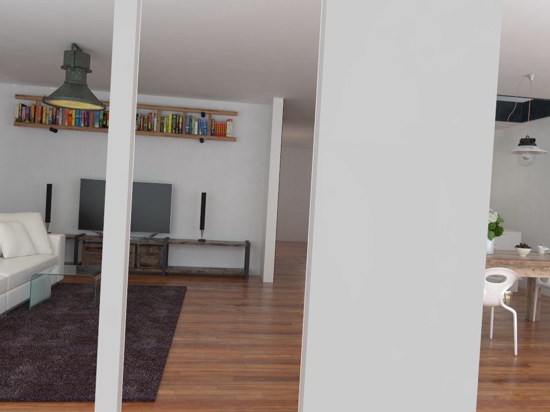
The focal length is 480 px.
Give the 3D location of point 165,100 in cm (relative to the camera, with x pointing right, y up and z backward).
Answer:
(-156, 150, -678)

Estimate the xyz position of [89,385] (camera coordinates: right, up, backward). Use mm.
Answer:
(-1073, -1042, -2755)

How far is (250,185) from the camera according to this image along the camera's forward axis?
6969 mm

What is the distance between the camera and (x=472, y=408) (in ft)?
7.01

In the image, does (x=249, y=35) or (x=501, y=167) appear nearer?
(x=249, y=35)

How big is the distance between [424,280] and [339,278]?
385 millimetres

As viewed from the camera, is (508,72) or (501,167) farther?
(501,167)

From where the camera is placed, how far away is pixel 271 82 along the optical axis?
5573mm

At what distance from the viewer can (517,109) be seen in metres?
7.20

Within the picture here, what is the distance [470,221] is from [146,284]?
457 centimetres

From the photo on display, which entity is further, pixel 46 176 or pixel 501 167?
pixel 501 167

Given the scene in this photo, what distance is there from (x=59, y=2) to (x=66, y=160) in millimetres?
3519

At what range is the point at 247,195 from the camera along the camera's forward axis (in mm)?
6966

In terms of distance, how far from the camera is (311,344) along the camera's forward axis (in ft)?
6.68

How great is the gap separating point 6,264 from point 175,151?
2963mm

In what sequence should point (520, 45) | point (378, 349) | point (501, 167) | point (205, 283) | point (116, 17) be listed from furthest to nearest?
point (501, 167) > point (205, 283) > point (520, 45) > point (378, 349) > point (116, 17)

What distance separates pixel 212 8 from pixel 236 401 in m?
2.65

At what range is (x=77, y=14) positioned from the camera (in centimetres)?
371

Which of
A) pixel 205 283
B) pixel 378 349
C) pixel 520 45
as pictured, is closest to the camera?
pixel 378 349

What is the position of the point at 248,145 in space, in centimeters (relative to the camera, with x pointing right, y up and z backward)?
(-39, 89, -695)

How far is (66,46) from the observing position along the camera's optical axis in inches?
181

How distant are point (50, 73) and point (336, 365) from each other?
5286 mm

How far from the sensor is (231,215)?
22.8 feet
